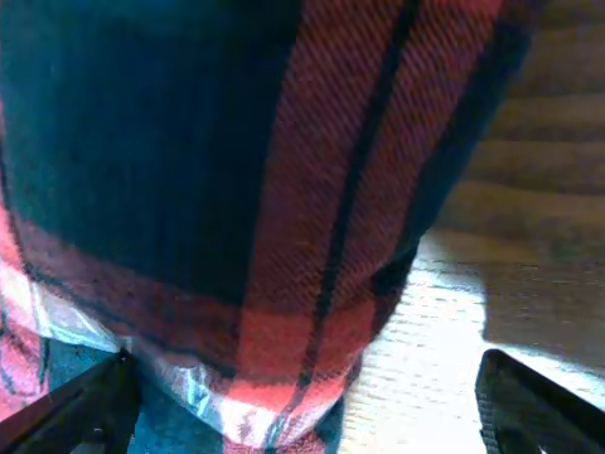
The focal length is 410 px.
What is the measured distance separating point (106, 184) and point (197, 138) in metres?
0.022

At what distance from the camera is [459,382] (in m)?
0.115

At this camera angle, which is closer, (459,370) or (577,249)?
(577,249)

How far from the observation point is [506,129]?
89 mm

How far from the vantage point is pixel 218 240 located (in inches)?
2.95

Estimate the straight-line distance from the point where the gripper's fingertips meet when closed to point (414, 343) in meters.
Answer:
0.040

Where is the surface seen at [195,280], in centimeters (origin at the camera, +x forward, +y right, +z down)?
(7.8, -2.0, 1.0)

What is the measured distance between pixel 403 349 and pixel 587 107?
0.076 m

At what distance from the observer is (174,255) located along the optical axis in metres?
0.078

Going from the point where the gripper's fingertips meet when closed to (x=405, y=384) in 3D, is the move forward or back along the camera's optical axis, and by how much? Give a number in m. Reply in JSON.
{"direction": "forward", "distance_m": 0.028}

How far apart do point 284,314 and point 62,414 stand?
0.141 ft

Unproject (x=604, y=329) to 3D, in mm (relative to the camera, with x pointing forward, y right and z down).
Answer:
(94, 70, 24)

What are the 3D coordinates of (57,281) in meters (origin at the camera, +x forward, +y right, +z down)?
(0.091, -0.055, 0.012)

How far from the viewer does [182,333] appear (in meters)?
0.082

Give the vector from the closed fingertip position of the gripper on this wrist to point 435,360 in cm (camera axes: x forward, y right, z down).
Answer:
(2.1, 4.0, 0.4)

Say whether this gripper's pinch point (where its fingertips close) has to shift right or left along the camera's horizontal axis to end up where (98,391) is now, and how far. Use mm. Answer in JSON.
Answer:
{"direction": "left", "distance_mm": 40}

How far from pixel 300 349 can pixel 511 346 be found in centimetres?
5.9

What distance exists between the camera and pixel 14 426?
65 millimetres

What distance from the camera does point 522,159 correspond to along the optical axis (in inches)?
3.54

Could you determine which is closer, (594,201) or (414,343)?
(594,201)

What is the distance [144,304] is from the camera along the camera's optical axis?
3.28 inches

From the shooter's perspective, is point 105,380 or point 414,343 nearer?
point 105,380

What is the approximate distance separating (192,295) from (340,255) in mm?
30

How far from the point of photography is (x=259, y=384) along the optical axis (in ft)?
0.274
